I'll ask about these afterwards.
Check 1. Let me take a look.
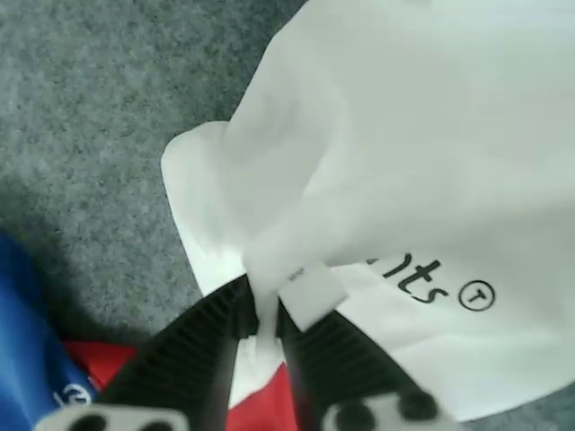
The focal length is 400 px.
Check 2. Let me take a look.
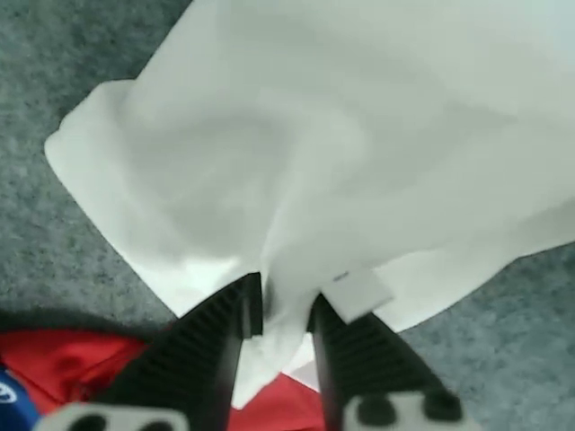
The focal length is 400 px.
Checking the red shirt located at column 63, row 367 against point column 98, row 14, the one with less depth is point column 98, row 14.
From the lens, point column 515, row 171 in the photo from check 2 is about 0.150 m away.
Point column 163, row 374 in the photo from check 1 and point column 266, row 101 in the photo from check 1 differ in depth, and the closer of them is point column 163, row 374 in the photo from check 1.
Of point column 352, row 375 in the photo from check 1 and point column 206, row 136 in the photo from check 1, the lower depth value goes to point column 352, row 375 in the photo from check 1.
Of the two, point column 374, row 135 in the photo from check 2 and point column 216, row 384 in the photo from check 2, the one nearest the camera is point column 216, row 384 in the photo from check 2.
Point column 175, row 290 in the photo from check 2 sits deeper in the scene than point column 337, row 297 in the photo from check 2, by 0.040 m.
